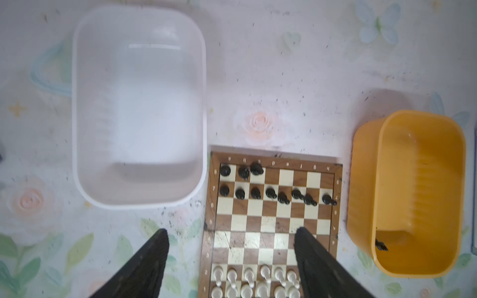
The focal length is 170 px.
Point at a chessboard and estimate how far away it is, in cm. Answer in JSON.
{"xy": [256, 214], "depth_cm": 28.3}
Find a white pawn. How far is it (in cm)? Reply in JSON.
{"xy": [264, 269], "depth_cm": 27.8}
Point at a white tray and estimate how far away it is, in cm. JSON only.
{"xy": [139, 141], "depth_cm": 27.5}
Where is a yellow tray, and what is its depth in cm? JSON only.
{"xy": [408, 160], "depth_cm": 33.4}
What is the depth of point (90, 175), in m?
0.22
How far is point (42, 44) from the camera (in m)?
0.26
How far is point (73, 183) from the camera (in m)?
0.27
